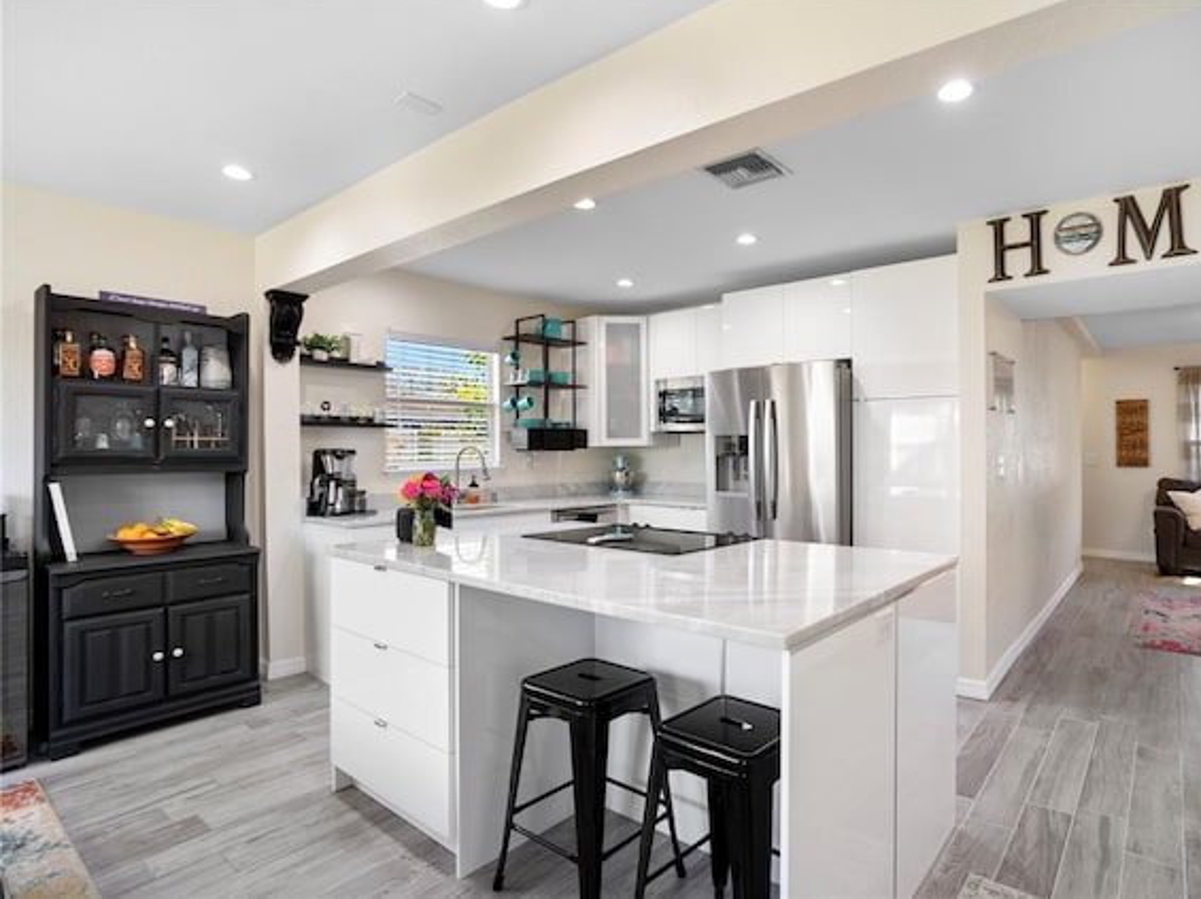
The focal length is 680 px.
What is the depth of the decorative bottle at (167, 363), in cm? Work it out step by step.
Edge pixels: (167, 336), (167, 385)
Physical span ≈ 25.0 cm
Apparent span = 385 − 336 = 49 px
Depth = focal length × physical span / apparent span = 680 × 25.0 / 49 = 346.9 cm
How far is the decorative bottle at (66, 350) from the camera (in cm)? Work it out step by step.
Edge pixels: (67, 328), (68, 377)
Physical span ≈ 22.7 cm
Apparent span = √((68 − 67)² + (377 − 328)²) = 49 px
Depth = focal length × physical span / apparent span = 680 × 22.7 / 49 = 315.0 cm
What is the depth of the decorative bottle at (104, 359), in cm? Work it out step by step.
Edge pixels: (98, 333), (98, 380)
Physical span ≈ 22.3 cm
Apparent span = 380 − 333 = 47 px
Depth = focal length × physical span / apparent span = 680 × 22.3 / 47 = 322.6 cm
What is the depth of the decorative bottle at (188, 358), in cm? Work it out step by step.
Edge pixels: (190, 330), (188, 387)
Physical span ≈ 29.6 cm
Apparent span = √((190 − 188)² + (387 − 330)²) = 57 px
Depth = focal length × physical span / apparent span = 680 × 29.6 / 57 = 353.1 cm
